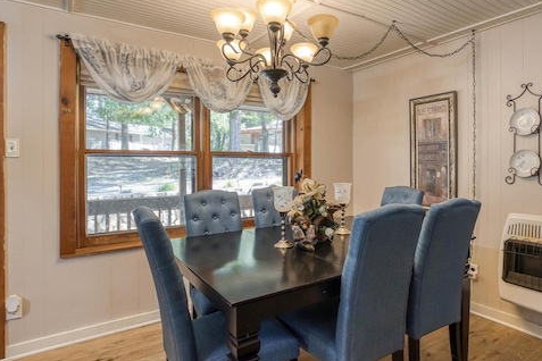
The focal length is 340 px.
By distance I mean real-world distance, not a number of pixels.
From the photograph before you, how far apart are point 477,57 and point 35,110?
3.39 metres

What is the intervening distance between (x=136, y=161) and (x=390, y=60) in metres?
2.65

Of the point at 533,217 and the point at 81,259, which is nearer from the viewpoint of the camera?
the point at 533,217

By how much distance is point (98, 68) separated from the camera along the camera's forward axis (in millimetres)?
2551

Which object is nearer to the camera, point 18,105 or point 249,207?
point 18,105

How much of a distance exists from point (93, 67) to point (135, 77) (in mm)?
276

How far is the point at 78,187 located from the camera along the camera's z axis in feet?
8.81

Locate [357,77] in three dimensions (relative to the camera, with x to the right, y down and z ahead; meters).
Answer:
(1.03, -1.22, 3.89)

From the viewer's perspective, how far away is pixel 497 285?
8.65 ft

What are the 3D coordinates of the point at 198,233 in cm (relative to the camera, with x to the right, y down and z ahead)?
(-48, 35, 240)

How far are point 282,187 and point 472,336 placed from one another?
183 cm

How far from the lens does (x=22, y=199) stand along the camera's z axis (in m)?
2.49

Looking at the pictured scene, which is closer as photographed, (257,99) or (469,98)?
(469,98)

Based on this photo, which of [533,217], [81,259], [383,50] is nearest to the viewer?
[533,217]

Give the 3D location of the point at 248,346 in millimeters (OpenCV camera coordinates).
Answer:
(-79, 623, 1330)

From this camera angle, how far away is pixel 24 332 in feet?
8.31

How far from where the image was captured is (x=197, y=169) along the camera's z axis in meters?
3.16

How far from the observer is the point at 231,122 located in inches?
132

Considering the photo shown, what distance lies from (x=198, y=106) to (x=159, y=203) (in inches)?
36.4

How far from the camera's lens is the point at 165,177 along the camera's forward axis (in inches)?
121

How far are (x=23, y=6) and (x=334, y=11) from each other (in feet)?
7.00

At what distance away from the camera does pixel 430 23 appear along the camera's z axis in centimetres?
255

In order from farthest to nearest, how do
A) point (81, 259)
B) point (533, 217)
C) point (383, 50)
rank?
point (383, 50)
point (81, 259)
point (533, 217)
